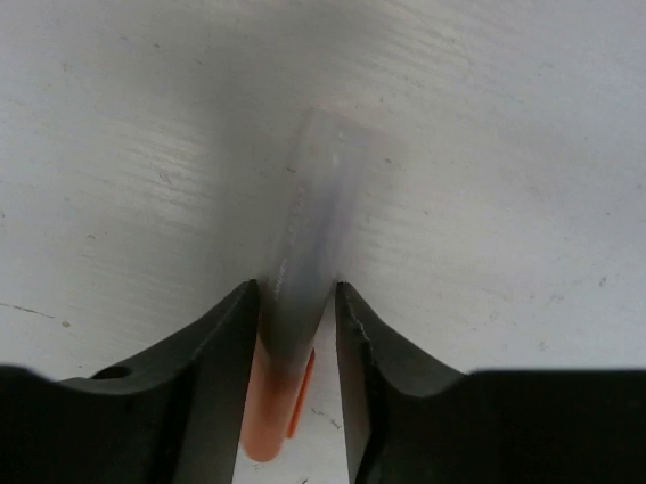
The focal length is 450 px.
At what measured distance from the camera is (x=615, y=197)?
0.146 m

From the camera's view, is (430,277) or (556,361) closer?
(430,277)

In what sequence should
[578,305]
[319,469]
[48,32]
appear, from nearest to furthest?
1. [48,32]
2. [578,305]
3. [319,469]

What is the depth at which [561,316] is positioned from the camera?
0.538ft

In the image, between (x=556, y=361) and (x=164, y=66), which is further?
(x=556, y=361)

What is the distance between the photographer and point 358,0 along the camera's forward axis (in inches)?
4.56

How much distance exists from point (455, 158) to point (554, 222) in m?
0.043

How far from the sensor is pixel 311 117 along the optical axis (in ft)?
0.416

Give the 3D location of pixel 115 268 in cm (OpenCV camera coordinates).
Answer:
(-6.6, 0.8, 14.0)

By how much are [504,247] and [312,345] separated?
2.89 inches

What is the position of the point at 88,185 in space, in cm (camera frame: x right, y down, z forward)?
(-6.9, -1.7, 12.9)

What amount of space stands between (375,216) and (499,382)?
10.9 centimetres

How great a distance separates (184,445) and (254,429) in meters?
0.095

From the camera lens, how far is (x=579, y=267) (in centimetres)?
15.6

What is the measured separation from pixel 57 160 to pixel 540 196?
0.147m

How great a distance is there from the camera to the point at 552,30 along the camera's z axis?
0.123 meters

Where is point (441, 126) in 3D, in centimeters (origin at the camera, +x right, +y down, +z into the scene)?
(3.5, -3.4, 13.1)

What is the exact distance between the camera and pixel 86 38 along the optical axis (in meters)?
0.113

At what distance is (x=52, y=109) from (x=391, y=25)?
94 mm

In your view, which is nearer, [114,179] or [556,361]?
[114,179]

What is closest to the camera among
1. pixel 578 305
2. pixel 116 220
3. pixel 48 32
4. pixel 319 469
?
pixel 48 32

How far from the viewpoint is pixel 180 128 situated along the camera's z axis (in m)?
0.125

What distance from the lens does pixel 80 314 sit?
0.146 metres
